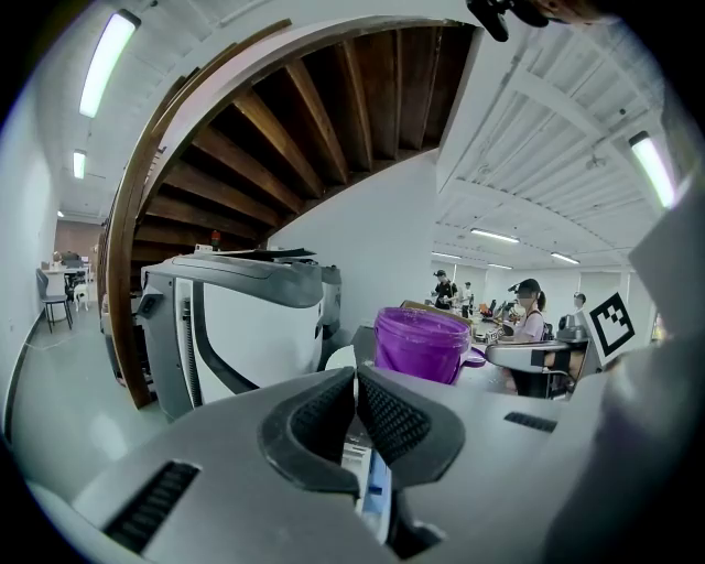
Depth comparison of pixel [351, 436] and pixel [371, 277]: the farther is pixel [371, 277].
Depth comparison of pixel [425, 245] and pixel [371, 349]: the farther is pixel [425, 245].
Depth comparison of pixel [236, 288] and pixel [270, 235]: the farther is pixel [270, 235].
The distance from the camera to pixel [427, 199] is 145 centimeters.
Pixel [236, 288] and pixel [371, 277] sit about 130 centimeters from each other.
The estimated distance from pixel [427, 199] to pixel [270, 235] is 167 centimeters.
